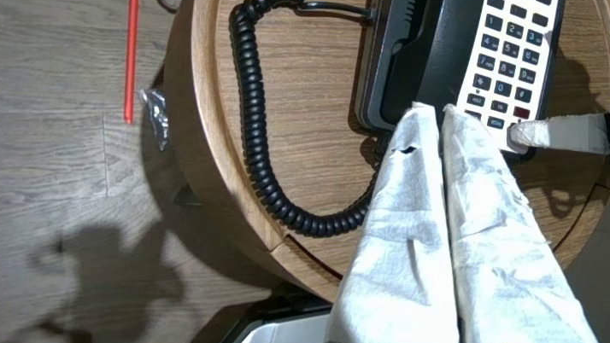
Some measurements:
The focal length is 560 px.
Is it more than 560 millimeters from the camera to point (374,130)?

no

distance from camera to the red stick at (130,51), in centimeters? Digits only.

95.4

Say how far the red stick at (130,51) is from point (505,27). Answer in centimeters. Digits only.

70.4

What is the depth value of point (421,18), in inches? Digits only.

14.9

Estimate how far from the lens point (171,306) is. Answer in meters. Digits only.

0.968

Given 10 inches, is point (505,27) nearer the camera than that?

no

